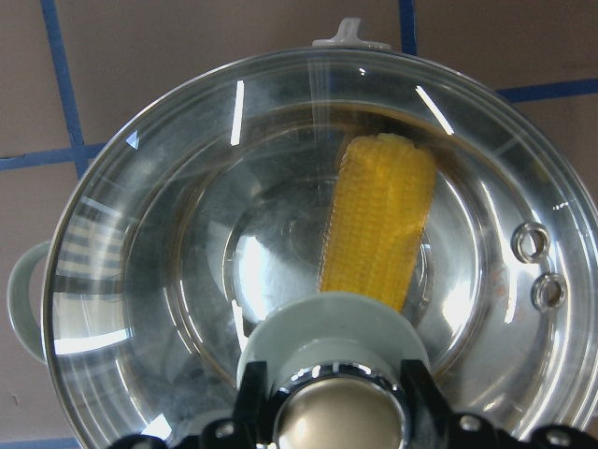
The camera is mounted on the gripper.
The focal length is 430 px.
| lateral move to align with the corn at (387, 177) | Right 2.9cm |
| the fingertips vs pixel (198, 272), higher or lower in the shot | Lower |
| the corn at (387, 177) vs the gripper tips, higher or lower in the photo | Higher |
